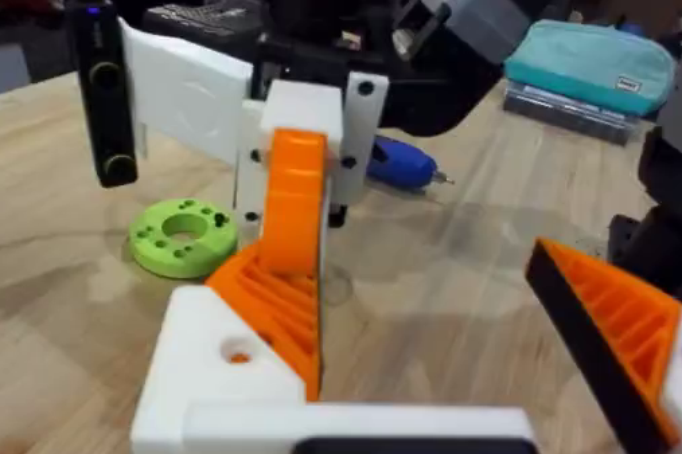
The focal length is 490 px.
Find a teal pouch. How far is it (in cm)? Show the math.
Location: (600, 66)
Edges: (580, 100), (602, 27)
Size in pixels = √((602 - 580)² + (100 - 27)²) = 76 px
Real size ≈ 11.2 cm
Distance = focal length × real size / size in pixels = 490 × 11.2 / 76 = 72.2 cm
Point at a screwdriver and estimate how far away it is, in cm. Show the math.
Location: (404, 167)
Edges: (402, 188), (416, 146)
Size in pixels = √((416 - 402)² + (188 - 146)²) = 44 px
Real size ≈ 4.7 cm
Distance = focal length × real size / size in pixels = 490 × 4.7 / 44 = 52.3 cm
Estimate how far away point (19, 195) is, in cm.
44.7
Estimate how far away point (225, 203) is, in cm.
47.9
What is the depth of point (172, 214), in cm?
42.2
